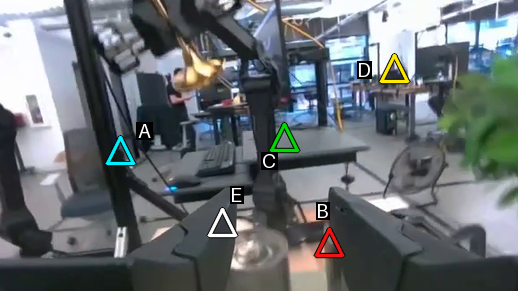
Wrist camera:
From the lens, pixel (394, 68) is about 194.5 inches away.
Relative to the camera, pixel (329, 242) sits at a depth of 11.6 inches.
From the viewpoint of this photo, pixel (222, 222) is 3.0 inches away.
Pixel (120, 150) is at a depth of 25.1 inches.
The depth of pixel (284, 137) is 53.1 inches.
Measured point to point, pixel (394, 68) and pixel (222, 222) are 219.0 inches apart.
